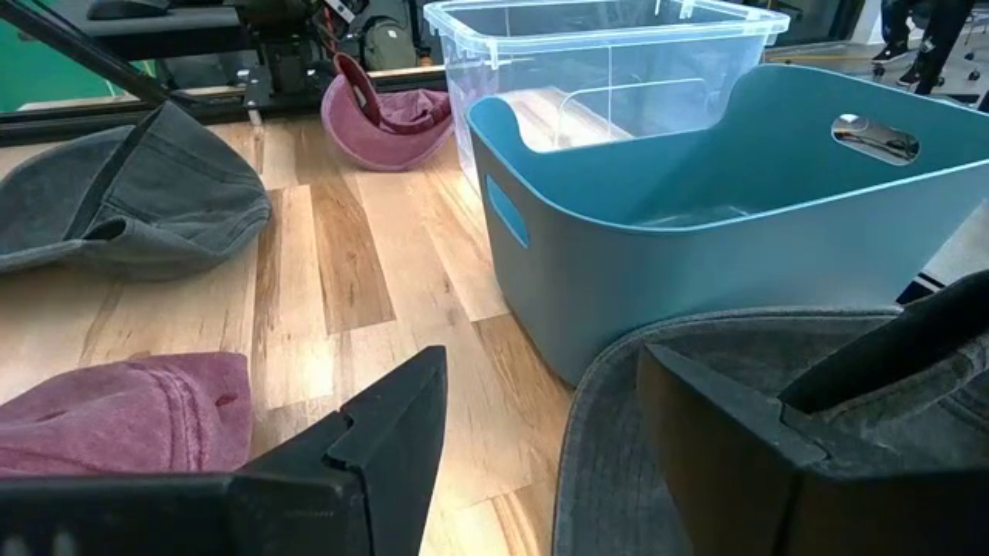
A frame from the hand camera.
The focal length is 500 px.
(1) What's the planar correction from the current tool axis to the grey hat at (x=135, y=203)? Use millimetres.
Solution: 317 mm left, 30 mm down
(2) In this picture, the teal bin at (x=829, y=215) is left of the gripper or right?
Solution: Right
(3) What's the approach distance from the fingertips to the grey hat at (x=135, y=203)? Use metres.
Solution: 0.314 m
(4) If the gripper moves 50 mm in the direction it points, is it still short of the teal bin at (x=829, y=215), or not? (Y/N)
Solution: Y
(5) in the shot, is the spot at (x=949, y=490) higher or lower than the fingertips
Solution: Lower
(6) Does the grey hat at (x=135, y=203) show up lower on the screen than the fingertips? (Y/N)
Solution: N
